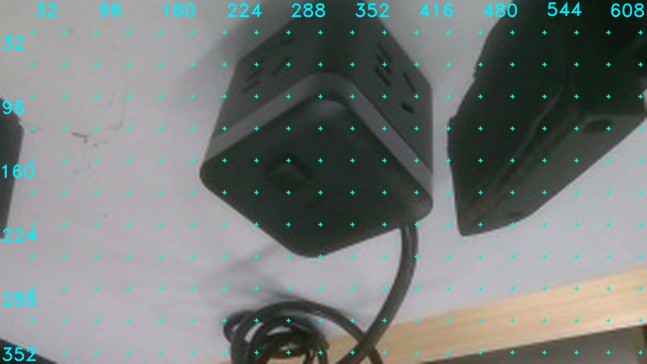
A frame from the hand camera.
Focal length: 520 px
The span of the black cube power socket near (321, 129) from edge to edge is 3.1 in.
